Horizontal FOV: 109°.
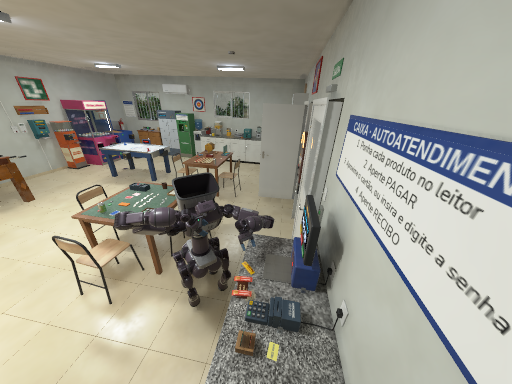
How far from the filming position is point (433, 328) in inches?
16.23

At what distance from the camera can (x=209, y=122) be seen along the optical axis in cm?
674.7

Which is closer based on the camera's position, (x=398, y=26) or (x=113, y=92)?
(x=398, y=26)

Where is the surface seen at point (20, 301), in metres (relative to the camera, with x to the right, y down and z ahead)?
(-2.498, 1.161, 1.936)

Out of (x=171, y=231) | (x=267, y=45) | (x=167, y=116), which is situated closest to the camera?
(x=171, y=231)

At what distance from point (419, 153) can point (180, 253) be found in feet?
6.622

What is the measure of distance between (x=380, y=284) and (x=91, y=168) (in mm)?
7382

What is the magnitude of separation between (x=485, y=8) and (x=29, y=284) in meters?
3.835

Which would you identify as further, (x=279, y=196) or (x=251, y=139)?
(x=251, y=139)

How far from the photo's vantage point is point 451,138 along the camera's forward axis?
41.9cm

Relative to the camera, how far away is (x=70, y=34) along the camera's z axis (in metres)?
2.437

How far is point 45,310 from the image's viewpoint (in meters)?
1.866

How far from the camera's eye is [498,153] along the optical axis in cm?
32.4

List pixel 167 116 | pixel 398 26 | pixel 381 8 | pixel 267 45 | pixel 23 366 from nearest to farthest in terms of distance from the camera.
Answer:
1. pixel 398 26
2. pixel 381 8
3. pixel 23 366
4. pixel 267 45
5. pixel 167 116

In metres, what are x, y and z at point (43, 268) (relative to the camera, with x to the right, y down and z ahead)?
(-2.691, 0.969, 2.312)

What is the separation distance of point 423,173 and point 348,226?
21.46 inches

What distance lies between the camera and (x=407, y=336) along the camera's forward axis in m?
0.492

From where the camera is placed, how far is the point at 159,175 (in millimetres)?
5252

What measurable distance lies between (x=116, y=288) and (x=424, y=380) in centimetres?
270.5

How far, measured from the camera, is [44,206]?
3577 millimetres

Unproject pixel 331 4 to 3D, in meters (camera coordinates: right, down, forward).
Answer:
(0.594, -1.476, 1.437)

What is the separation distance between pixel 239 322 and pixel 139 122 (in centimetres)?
840.1
